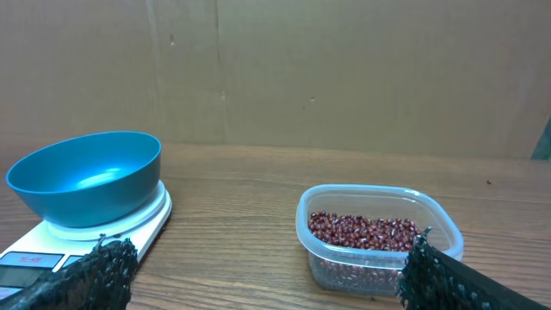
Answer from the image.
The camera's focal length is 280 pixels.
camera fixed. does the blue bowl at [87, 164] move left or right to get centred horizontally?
right
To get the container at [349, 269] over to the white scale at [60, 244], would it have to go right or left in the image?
left
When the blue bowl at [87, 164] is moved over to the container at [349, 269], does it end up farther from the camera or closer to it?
closer
